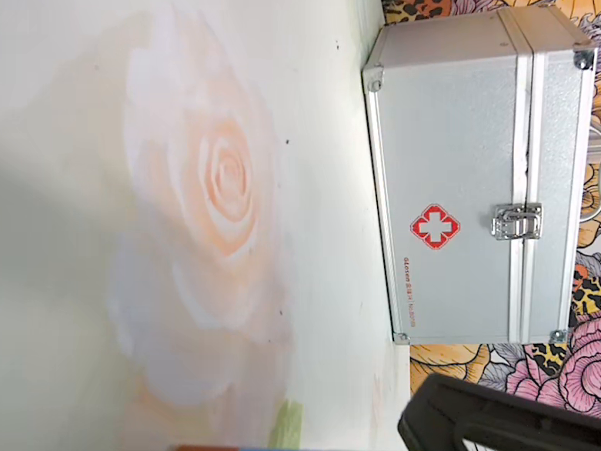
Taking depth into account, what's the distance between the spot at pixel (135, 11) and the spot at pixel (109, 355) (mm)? Approximately 64 millimeters.
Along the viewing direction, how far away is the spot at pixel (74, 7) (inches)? Approximately 3.7 inches.
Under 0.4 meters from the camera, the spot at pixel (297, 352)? yep
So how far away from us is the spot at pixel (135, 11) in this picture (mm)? Somewhere near 112 millimeters.
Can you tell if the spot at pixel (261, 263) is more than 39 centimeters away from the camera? nope
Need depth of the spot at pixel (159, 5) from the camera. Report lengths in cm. Roughly 12.2 centimeters.
